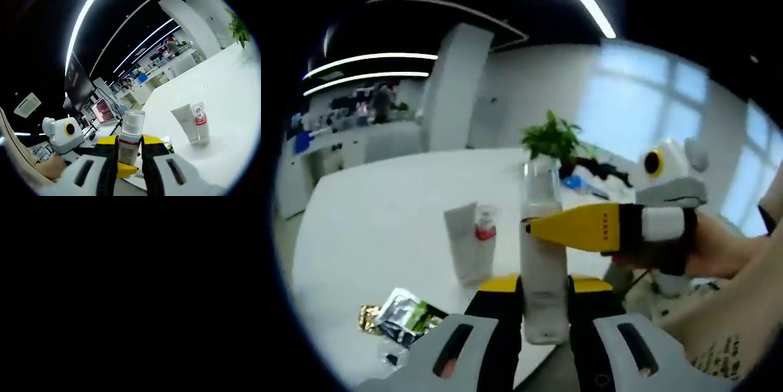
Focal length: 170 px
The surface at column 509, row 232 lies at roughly 505 millimetres from the camera.
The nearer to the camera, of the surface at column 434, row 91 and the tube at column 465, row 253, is the tube at column 465, row 253.
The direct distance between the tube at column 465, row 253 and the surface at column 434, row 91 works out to 2793 millimetres.
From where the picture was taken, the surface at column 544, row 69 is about 2146 millimetres away.
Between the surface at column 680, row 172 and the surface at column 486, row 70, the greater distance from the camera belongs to the surface at column 486, row 70.
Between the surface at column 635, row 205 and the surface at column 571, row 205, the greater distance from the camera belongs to the surface at column 571, row 205.
